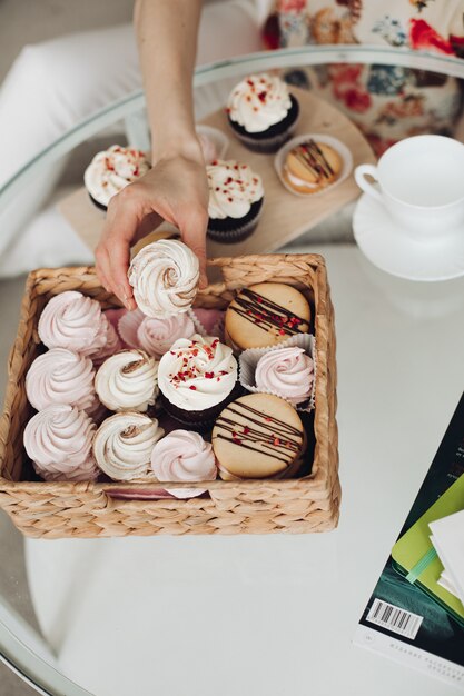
viewer distance to the paper cupcake liner at (x=258, y=353): 101 cm
the white paper baking cup at (x=317, y=139) width: 8 cm
the cupcake with white frosting at (x=197, y=379) width (real): 7 cm
the paper cupcake liner at (x=258, y=353) longest visible dimension: 7 cm
further back: the cupcake with white frosting at (x=197, y=379) or the wooden tray: The wooden tray
